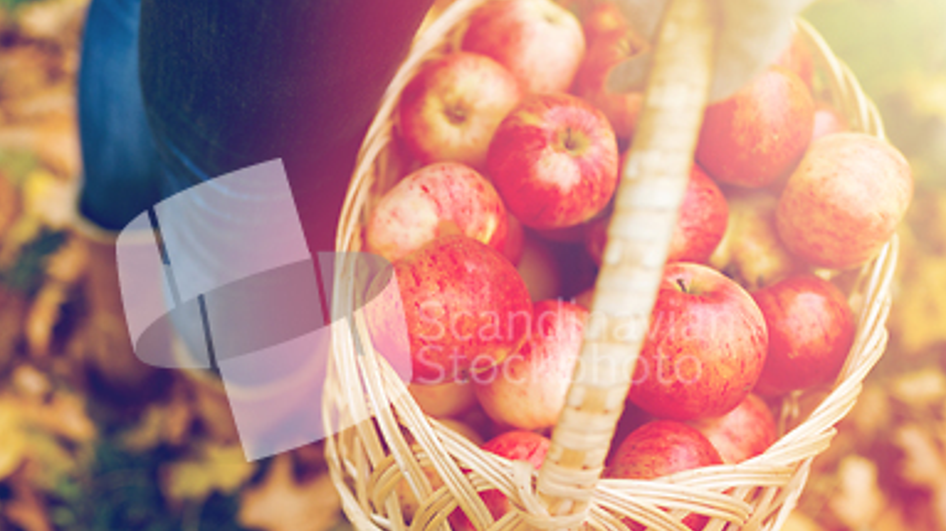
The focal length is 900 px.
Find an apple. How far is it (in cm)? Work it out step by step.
Location: (450, 312)
Edge pixels: (371, 339), (522, 282)
Size in pixels = sqrt((522 - 371)^2 + (339 - 282)^2) = 161 px
True size ≈ 8.0 cm
Distance from the camera = focal length * true size / size in pixels = 900 * 8.0 / 161 = 44.7 cm
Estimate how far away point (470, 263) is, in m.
0.449
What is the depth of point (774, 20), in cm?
32.1
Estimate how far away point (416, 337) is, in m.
0.446
